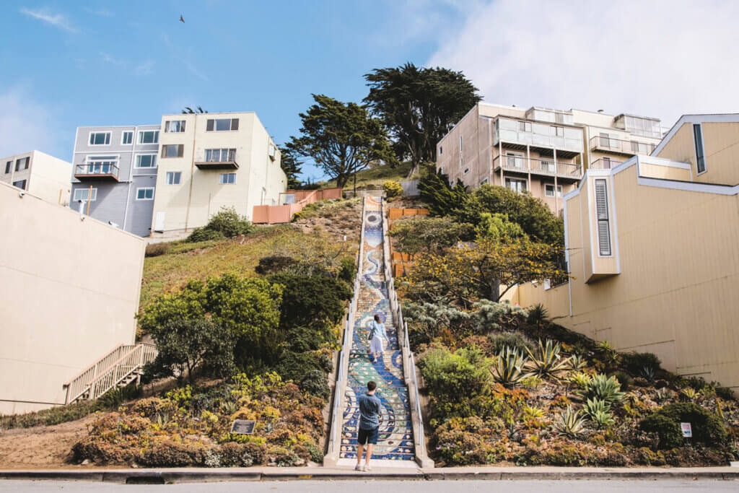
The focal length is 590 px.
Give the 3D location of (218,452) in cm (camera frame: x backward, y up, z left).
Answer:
(-1179, -413, 303)

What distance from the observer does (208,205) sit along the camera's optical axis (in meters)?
46.7

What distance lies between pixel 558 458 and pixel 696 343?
7179 mm

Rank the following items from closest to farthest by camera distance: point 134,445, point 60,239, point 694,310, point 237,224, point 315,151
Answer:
point 134,445, point 694,310, point 60,239, point 237,224, point 315,151

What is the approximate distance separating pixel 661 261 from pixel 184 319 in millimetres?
14303

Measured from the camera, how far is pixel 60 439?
44.5 feet

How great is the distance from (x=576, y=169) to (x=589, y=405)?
116 feet

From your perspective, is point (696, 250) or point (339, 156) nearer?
point (696, 250)

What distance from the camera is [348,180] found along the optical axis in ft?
223

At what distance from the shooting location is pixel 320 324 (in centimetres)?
2055

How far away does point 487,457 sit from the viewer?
11.8 metres

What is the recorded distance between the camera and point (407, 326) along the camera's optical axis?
66.8 ft

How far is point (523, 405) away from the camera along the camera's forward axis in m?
14.6

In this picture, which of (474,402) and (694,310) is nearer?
(474,402)

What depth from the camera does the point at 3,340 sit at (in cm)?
1778

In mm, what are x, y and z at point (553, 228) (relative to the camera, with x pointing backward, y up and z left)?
(-37875, 1163, -11881)

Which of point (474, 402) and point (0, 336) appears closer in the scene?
point (474, 402)

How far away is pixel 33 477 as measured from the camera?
10.8 meters

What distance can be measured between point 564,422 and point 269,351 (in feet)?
27.8

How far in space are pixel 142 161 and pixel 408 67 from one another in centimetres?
3133

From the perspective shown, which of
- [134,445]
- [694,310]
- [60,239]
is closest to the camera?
[134,445]

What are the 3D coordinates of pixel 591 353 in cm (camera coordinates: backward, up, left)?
(-1927, -350, -727)

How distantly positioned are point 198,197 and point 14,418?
32076 millimetres
